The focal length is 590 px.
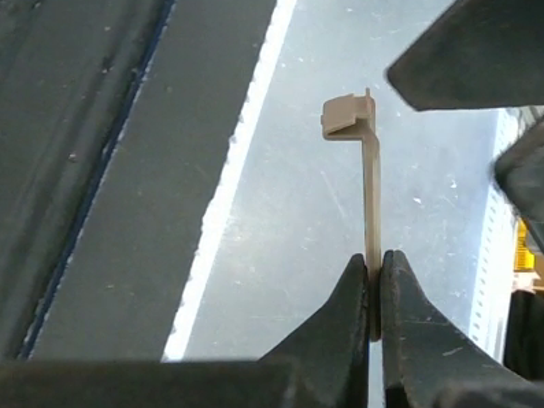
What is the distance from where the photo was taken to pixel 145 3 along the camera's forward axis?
0.240 meters

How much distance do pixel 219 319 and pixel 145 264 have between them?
0.165 ft

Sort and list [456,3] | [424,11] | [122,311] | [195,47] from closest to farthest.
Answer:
[456,3]
[122,311]
[195,47]
[424,11]

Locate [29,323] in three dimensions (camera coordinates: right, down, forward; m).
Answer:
(-0.076, 0.038, 0.206)

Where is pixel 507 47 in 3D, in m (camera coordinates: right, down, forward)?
(0.058, -0.039, 0.137)

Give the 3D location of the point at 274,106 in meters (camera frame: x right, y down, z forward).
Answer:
(0.002, -0.049, 0.299)

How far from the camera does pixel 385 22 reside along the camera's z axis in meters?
0.395

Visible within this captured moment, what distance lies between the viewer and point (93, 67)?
8.82 inches

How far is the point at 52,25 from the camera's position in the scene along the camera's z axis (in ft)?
0.694

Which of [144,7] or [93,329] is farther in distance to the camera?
[144,7]

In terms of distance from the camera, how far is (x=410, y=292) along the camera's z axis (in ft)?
0.370

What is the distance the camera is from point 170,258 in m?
0.247

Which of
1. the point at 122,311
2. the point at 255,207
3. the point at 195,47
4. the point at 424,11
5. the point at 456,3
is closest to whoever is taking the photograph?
the point at 456,3

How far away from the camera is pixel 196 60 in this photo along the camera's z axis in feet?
0.840

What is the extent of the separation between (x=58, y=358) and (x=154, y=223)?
5.8 centimetres

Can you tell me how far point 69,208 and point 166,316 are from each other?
0.058 m

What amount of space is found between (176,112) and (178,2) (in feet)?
0.149

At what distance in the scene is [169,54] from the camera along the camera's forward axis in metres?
0.244

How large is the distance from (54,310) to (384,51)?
27.5cm

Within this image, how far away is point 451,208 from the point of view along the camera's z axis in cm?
49.2

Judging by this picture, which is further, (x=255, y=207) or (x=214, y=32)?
(x=255, y=207)

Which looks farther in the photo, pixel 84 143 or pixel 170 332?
pixel 170 332

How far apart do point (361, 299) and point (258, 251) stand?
7.22 inches
